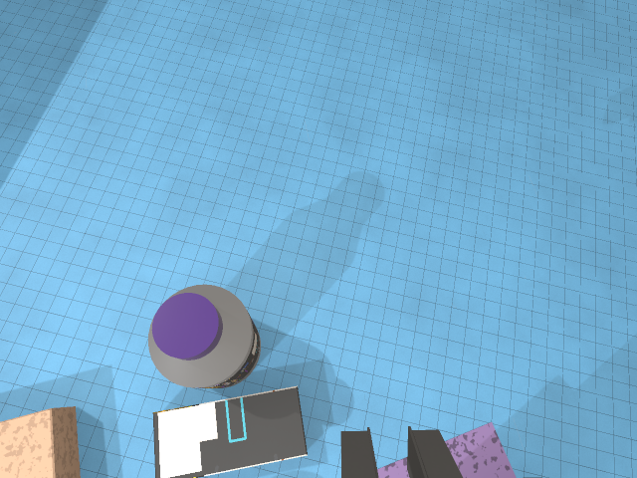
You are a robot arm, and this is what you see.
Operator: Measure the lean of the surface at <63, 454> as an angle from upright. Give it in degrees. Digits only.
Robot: 0
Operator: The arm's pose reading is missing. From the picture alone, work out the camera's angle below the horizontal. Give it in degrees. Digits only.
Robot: 70
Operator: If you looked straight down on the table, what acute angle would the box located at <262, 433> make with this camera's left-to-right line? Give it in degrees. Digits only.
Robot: 10
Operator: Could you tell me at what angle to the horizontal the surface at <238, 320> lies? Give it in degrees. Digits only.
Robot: 57
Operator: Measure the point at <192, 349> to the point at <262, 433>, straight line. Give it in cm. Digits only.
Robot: 10.3
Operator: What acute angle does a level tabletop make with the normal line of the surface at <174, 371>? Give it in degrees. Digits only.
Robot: 33
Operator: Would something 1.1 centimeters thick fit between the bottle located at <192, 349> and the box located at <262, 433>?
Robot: No
